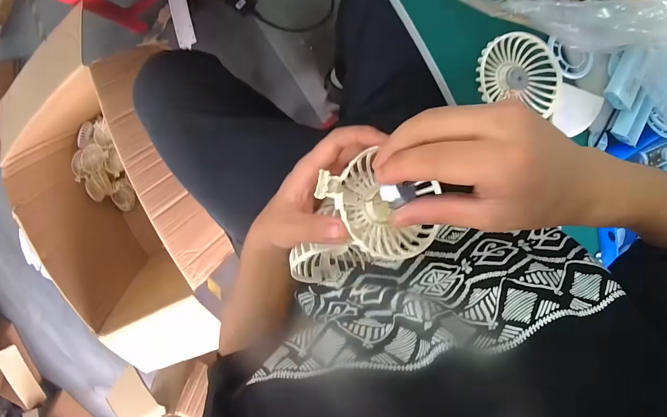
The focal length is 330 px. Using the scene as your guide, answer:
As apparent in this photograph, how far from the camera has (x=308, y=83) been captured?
3.026 ft

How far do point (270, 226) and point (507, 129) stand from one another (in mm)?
217

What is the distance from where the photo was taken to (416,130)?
0.176 metres

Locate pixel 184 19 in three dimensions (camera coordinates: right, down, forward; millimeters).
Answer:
(-442, -536, 744)

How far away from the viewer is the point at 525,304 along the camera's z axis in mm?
210

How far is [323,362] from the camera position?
0.834 ft

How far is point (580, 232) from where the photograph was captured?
0.338 meters

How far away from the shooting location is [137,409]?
0.802 meters

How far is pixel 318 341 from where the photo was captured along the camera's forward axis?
0.275 m

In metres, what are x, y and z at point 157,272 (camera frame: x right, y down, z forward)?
(-0.631, 0.198, 1.019)

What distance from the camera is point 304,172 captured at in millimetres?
271

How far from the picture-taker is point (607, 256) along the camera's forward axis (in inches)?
12.84

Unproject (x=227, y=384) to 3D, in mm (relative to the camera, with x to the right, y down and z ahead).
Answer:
(-107, 160, 266)
